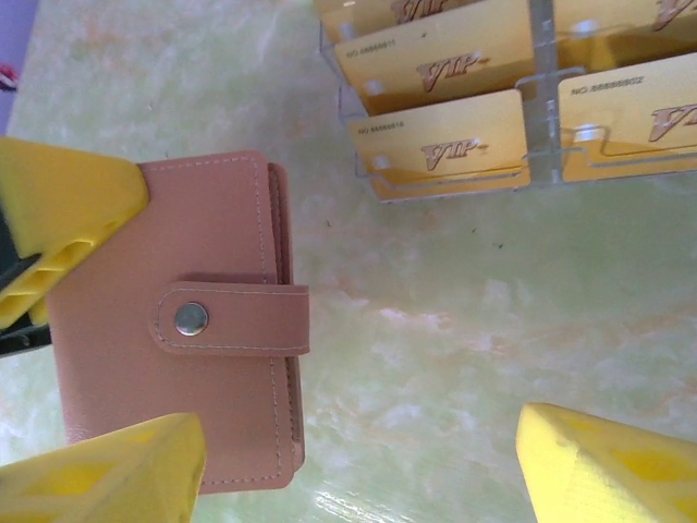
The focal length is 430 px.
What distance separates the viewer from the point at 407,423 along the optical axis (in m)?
0.229

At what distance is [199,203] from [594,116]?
0.544 ft

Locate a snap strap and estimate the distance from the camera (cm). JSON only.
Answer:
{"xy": [174, 316], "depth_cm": 12.6}

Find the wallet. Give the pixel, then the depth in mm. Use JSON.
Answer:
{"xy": [218, 251], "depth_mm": 132}

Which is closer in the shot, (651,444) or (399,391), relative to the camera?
(651,444)

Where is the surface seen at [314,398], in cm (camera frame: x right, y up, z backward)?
(-2.3, -8.3, -25.8)

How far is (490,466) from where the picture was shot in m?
0.207

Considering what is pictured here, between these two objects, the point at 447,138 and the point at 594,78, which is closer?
the point at 594,78

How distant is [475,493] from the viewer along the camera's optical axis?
0.681ft

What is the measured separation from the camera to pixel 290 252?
140 millimetres

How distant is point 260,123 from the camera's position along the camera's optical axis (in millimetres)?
318

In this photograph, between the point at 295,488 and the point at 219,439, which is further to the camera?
the point at 295,488

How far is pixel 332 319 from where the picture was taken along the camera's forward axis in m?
0.261

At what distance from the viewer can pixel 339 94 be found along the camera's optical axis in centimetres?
28.9

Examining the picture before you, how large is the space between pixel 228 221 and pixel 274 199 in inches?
0.64

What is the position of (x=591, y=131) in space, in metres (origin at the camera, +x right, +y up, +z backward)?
(0.107, 0.058, -0.187)

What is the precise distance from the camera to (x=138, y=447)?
0.074 metres

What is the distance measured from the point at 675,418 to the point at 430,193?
15.4cm

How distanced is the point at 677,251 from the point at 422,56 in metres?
0.145
